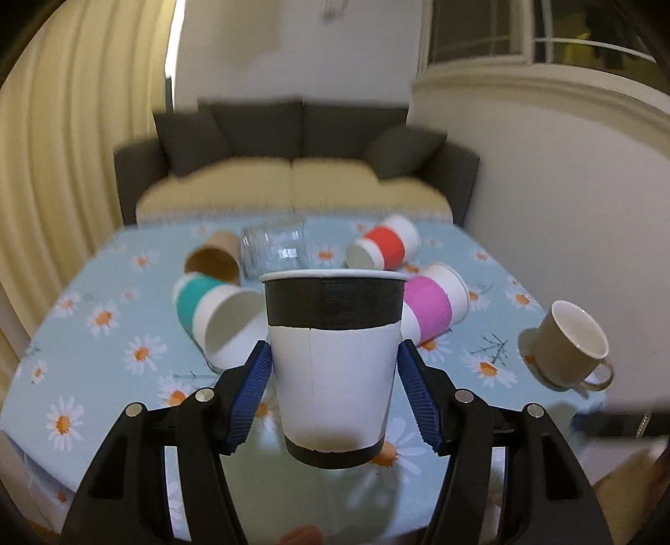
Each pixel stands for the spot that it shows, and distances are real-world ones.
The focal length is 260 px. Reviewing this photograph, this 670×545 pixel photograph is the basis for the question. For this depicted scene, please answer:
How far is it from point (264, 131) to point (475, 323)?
1.197 meters

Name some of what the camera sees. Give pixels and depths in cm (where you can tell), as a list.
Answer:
- red-banded cup [385,247]: 32.8 cm
- sofa [293,159]: 115.7 cm
- brown cup [214,260]: 28.0 cm
- beige mug [570,344]
- teal-banded cup [214,319]: 18.4 cm
- clear glass [274,250]

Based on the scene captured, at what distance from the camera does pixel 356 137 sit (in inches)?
44.03

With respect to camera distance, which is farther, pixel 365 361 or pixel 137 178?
pixel 137 178

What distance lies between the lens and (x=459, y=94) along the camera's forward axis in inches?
31.54

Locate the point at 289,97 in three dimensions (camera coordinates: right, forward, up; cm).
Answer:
(-25.9, 112.5, 99.1)

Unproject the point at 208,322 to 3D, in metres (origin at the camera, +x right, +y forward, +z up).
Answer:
(-0.099, 0.179, -0.032)

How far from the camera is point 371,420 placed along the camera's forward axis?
10.1cm

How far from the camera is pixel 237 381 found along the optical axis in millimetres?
82

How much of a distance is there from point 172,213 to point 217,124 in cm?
57.3

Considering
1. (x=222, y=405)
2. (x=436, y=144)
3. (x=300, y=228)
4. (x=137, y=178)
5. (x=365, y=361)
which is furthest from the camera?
(x=436, y=144)

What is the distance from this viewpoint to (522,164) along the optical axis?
0.590m

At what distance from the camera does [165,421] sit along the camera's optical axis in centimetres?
6.2

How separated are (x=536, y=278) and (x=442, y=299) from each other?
60.4 cm

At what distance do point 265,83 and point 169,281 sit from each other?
1311mm

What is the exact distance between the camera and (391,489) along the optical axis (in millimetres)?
137

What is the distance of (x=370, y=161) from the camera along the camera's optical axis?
103.1cm

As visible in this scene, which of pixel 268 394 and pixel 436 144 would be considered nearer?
pixel 268 394
